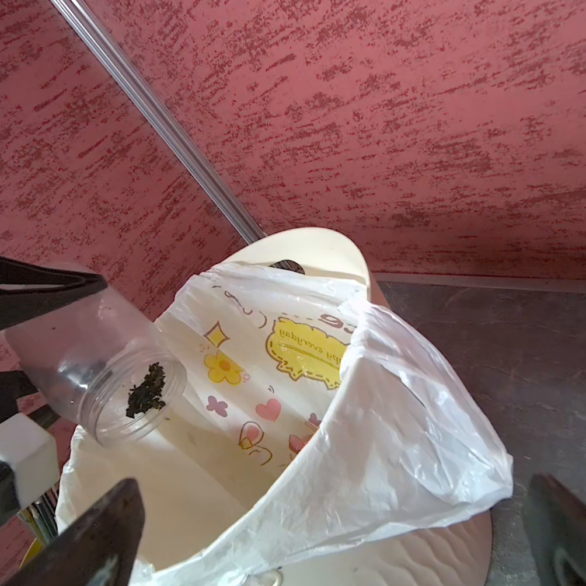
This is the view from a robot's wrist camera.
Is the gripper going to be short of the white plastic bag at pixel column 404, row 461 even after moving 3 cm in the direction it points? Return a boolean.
True
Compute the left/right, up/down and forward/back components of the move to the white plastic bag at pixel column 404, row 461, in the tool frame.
3.6 cm right, 7.4 cm down and 7.5 cm forward
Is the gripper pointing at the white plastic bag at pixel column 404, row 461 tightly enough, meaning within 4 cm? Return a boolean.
False
